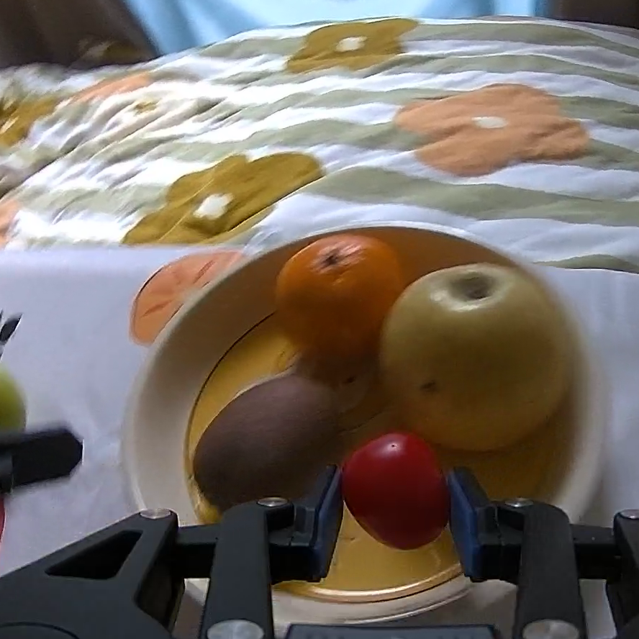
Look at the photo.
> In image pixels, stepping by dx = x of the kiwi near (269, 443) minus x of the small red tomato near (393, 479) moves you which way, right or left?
Left.
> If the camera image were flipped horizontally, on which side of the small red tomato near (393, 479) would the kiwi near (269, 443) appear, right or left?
Right.
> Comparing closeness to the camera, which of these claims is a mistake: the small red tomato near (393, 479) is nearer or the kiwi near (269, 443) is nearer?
The kiwi is nearer.
